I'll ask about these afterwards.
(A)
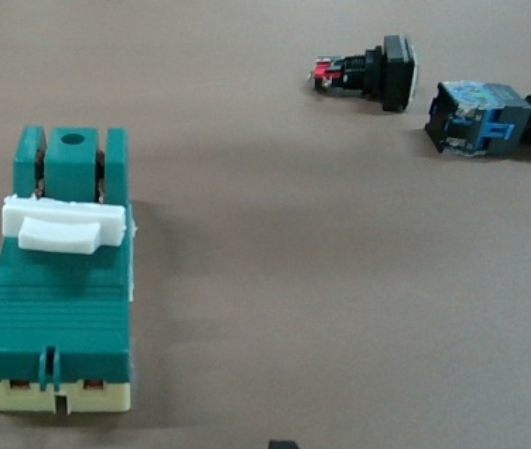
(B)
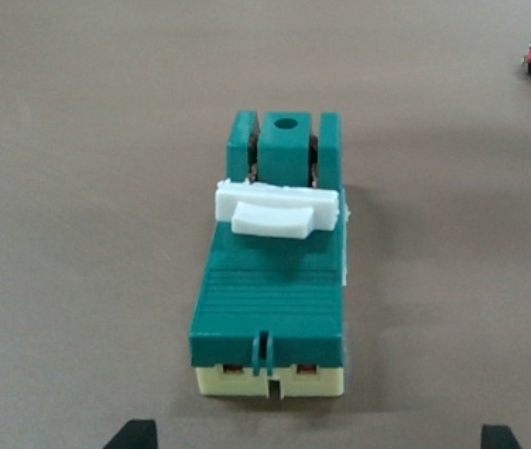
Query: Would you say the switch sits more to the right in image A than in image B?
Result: no
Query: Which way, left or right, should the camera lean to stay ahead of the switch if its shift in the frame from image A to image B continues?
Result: right
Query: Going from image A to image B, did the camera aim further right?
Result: no
